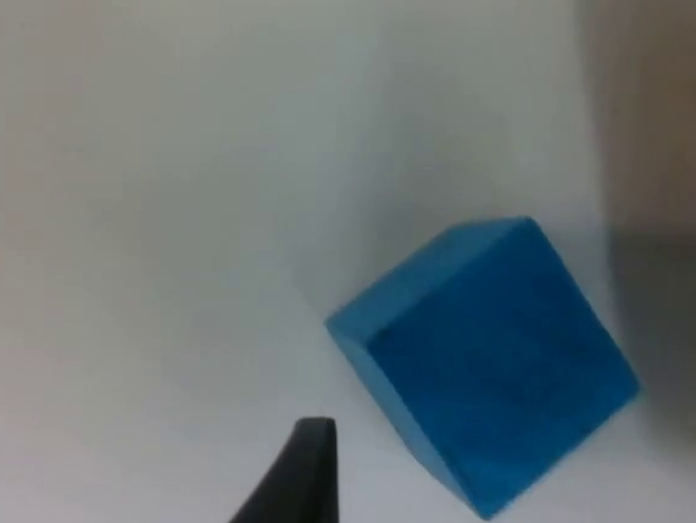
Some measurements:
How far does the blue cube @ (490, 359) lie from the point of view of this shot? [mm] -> I'd say 167mm.
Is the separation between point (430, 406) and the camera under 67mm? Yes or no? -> no
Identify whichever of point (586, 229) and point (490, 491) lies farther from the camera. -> Point (586, 229) sits farther back.
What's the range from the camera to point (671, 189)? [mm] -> It's about 232mm away.
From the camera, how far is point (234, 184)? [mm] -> I'd estimate 204mm.
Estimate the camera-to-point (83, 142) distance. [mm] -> Roughly 197mm.
